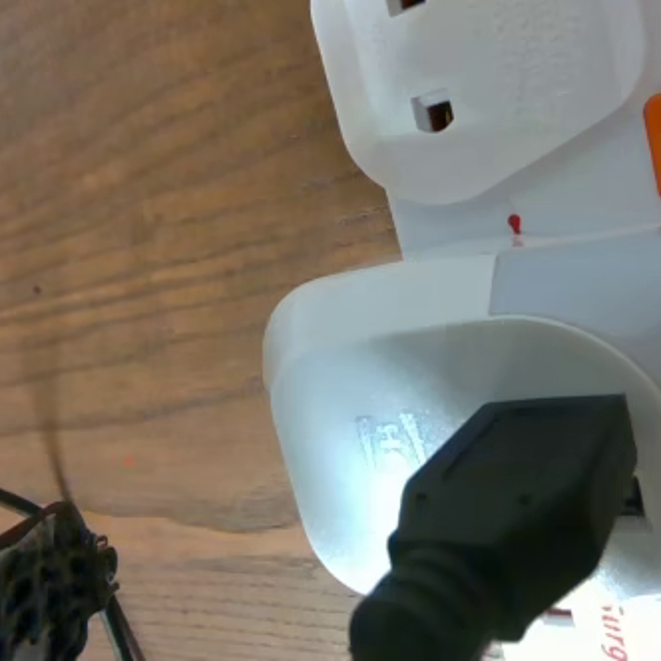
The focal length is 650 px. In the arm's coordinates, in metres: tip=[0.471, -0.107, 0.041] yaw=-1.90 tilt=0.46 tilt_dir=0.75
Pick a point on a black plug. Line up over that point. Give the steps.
Black plug: at (520, 488)
Going straight down, the gripper lands at: (390, 536)
Gap right in the picture ~ 0.025 m
Gap up in the picture ~ 0.029 m
Picture right, in the arm's axes = (cos(yaw), sin(yaw)) = (cos(-1.90), sin(-1.90)) = (-0.323, -0.946)
Picture up, in the arm's axes = (-sin(yaw), cos(yaw)) = (0.946, -0.323)
Move = gap right * picture right + gap up * picture up = 0.025 * (-0.323, -0.946) + 0.029 * (0.946, -0.323) = (0.019, -0.033) m
Goal = tip + move = (0.471, -0.107) + (0.019, -0.033) = (0.490, -0.140) m
Length of the move = sqrt(0.019**2 + (-0.033)**2) = 0.038 m
Lined up before moving (within 0.02 m)? 0.038 >= 0.02, so no
